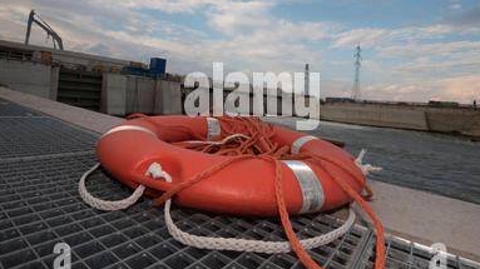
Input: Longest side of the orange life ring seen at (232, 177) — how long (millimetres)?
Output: 680 mm.
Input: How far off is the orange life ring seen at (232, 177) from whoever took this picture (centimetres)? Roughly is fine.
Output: 75 cm.
